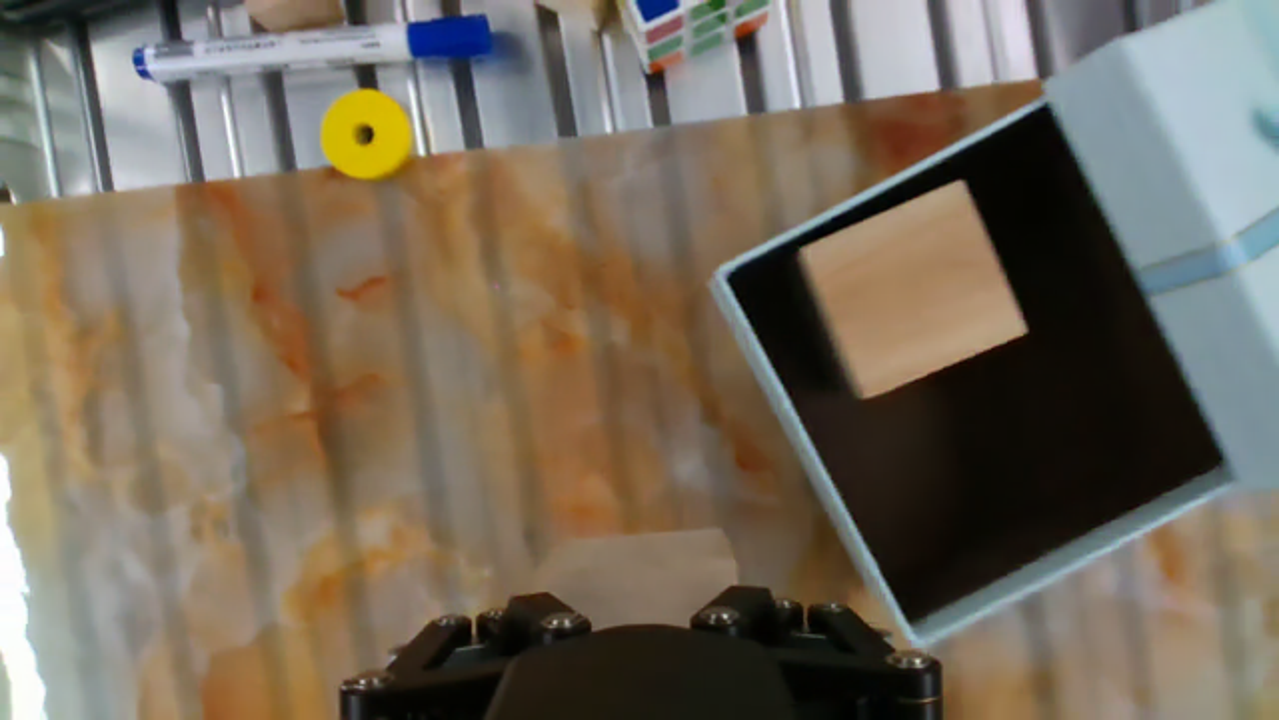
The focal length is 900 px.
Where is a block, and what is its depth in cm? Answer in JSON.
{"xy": [908, 283], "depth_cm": 31.4}
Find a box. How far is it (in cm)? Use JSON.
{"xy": [992, 471], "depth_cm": 31.8}
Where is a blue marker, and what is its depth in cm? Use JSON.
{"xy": [446, 39], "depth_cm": 36.2}
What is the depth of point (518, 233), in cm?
37.8
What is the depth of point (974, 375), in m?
0.322
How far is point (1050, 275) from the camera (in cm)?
31.7
